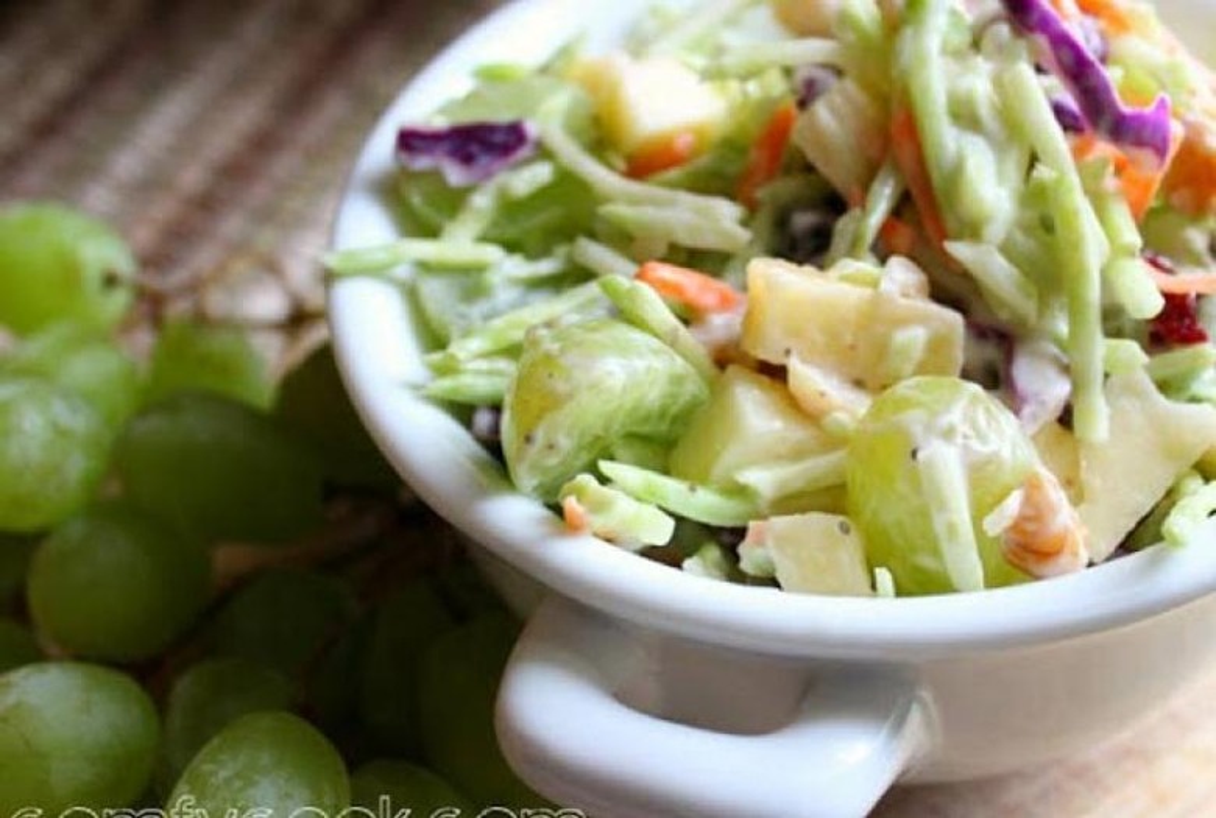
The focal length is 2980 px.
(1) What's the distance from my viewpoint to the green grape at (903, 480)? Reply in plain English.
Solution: Roughly 27.8 cm.
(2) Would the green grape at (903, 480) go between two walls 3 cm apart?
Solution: yes
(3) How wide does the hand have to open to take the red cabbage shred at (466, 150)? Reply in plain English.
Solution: 0.7 cm wide.
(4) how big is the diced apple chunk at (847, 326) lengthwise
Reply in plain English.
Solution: It's 2.2 cm long.
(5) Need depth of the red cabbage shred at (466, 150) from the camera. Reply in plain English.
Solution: The red cabbage shred at (466, 150) sits about 33.1 cm away.
